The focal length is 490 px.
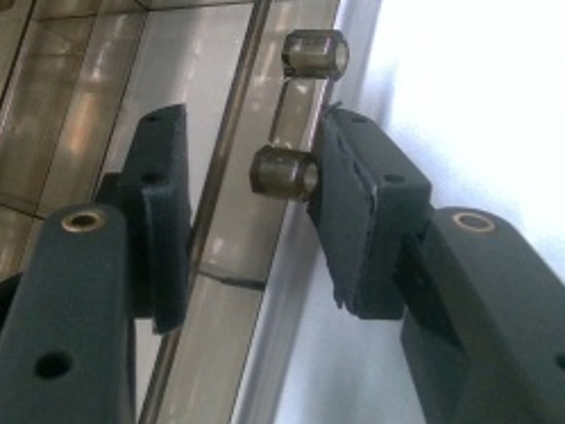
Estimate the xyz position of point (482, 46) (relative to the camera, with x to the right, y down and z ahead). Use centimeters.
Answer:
(4.1, -3.4, 10.6)

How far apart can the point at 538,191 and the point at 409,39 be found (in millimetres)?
43

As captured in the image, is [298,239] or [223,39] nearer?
[298,239]

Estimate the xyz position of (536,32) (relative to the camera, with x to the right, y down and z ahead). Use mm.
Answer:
(49, -35, 102)

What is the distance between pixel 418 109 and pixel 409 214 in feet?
0.135

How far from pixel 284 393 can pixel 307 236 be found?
1.26 inches

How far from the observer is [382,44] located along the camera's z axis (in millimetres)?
108

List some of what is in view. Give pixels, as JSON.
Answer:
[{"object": "smoky transparent plastic drawer box", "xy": [19, 94]}]

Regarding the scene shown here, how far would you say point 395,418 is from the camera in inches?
3.93

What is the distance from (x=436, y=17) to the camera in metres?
0.112

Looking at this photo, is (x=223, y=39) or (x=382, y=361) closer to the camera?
(x=382, y=361)

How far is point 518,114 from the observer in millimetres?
101

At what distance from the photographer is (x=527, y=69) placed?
0.334ft

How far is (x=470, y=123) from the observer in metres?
0.104

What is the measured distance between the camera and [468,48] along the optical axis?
0.352 ft

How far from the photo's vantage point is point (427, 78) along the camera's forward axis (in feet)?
0.361

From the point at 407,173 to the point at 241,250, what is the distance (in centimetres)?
4.3
